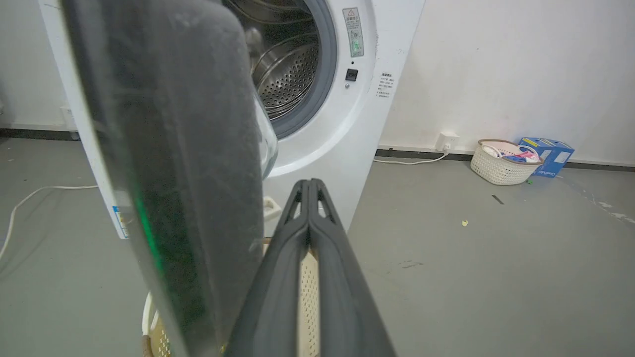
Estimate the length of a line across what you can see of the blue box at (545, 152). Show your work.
True size ~ 21.8 cm
Edges: (542, 176), (547, 138)
Size in pixels = sqrt((547 - 542)**2 + (176 - 138)**2) = 38 px
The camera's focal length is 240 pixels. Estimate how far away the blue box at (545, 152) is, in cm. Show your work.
Distance = focal length * true size / size in pixels = 240 * 21.8 / 38 = 137.7 cm
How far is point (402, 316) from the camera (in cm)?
58.7
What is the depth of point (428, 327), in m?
0.573
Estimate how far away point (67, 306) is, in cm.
48.5
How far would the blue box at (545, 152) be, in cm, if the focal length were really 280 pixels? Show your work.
Distance = focal length * true size / size in pixels = 280 * 21.8 / 38 = 160.6 cm
